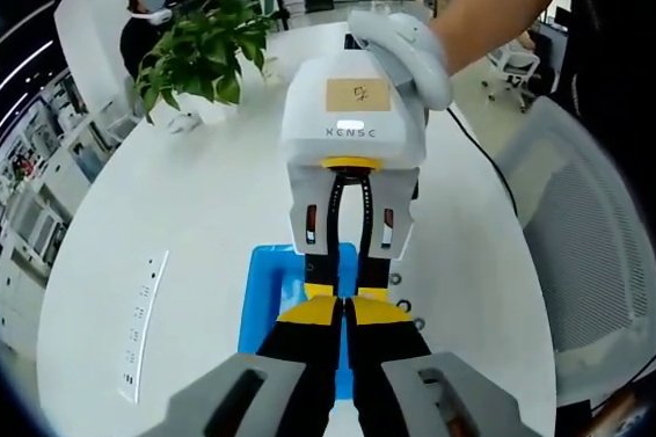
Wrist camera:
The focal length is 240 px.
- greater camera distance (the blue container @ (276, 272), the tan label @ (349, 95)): The blue container.
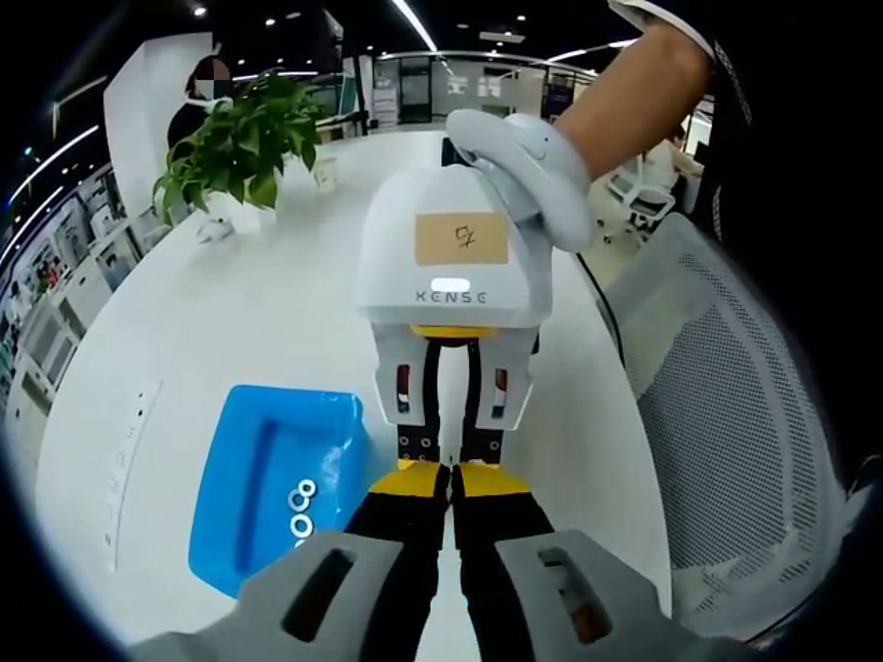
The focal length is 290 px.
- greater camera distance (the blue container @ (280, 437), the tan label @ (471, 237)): The blue container.
